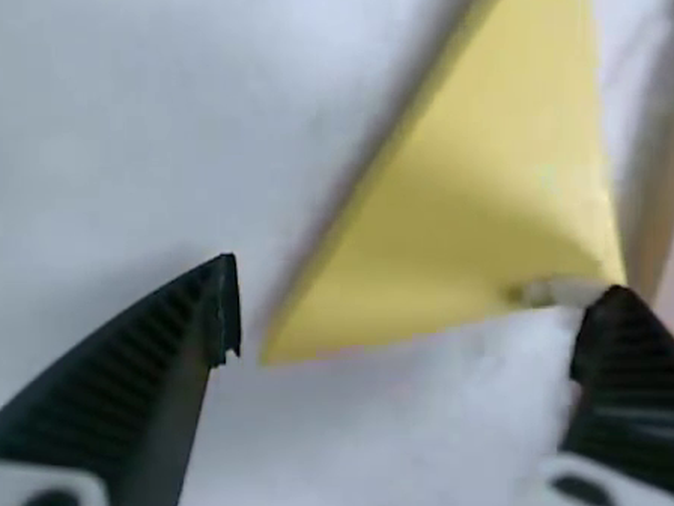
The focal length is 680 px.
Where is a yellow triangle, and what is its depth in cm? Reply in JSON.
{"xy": [483, 201], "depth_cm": 11.8}
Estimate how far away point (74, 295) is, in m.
0.136
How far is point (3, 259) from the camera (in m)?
0.133
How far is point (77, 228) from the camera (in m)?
0.129
